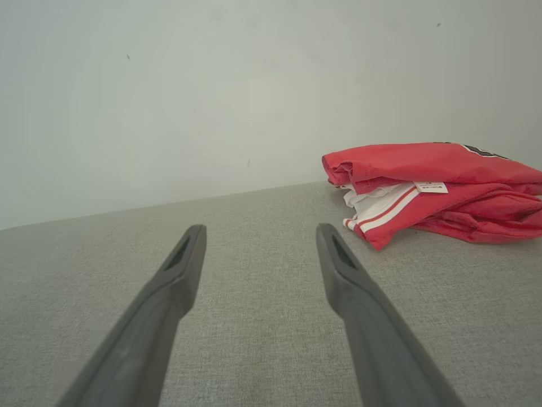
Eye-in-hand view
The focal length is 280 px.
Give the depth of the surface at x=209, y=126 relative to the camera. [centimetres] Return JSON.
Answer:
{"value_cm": 55.0}
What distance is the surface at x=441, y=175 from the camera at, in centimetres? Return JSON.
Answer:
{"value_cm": 25.5}
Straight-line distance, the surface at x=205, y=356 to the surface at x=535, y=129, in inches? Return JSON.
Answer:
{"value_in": 26.9}
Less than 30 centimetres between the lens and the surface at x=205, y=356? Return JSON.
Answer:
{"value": true}
